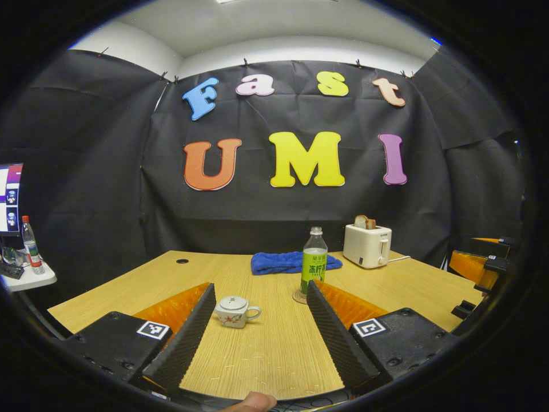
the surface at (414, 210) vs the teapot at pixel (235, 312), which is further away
The surface at (414, 210) is farther.
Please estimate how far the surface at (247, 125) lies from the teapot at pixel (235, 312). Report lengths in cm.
Around 83.4 centimetres, point to point.
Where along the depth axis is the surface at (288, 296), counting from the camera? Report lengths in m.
I'd say 0.409 metres.
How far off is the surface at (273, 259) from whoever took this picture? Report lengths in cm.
Estimated at 61.8 centimetres.
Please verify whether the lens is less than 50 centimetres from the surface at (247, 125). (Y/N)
N.
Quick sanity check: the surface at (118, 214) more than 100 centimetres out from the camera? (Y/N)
N.
